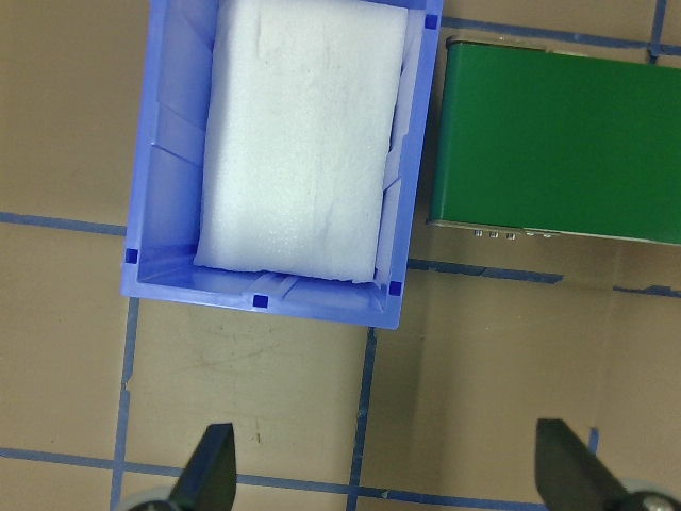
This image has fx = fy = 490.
From the camera's point of view, is the point at column 13, row 246 more than 88 centimetres away? no
What distance separates the point at column 461, row 494 from the camera? Tell me briefly. The depth is 50.7 centimetres.
How far is the point at column 7, row 474 away from the point at column 246, row 266? Tell me briefly. roughly 33.3 centimetres
Estimate depth: the point at column 272, row 259. Tell me briefly. The depth is 45.7 centimetres.
How much is the distance from the point at column 446, row 85 to the point at column 461, row 494? Tell me briefly. Straight line: 40.1 centimetres.
How far is the point at column 272, row 259 located from the point at column 13, row 246? Tell me briefly. approx 26.3 centimetres
Tell me the distance from the camera to the point at column 446, row 85. Tell me briefly. Maybe 41.9 centimetres.
Is the point at column 7, row 474 or is the point at column 190, row 102 the farther one from the camera? Tell me briefly. I'd go with the point at column 7, row 474.
